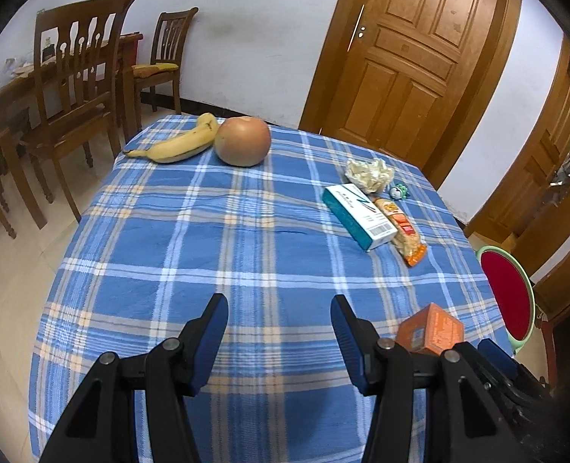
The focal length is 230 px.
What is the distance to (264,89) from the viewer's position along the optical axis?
4.337 feet

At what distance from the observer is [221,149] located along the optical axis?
259 millimetres

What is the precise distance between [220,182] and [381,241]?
195 millimetres

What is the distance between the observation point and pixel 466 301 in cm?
22.9

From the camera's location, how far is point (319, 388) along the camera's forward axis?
138 millimetres

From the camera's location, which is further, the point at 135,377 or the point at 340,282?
the point at 340,282

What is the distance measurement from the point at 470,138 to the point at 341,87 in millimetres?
896

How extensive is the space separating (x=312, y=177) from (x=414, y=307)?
8.29 inches

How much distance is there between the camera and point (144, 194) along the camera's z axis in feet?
0.72

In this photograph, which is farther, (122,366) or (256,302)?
(256,302)

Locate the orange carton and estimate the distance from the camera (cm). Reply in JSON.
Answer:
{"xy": [430, 329], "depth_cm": 14.2}

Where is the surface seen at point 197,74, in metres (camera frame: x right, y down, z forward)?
(-0.653, -1.191, 1.370)

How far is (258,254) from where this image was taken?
207 mm

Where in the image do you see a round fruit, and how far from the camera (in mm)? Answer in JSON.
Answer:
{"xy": [243, 141], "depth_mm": 252}

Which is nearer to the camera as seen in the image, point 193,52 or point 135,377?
point 135,377

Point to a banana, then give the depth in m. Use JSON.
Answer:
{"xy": [179, 141], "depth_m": 0.254}

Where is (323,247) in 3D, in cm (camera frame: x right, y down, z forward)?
(3.8, 1.6, 22.9)

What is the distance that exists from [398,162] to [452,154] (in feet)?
3.26

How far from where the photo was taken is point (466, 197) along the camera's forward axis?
3.823 feet

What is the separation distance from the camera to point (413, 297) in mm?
214
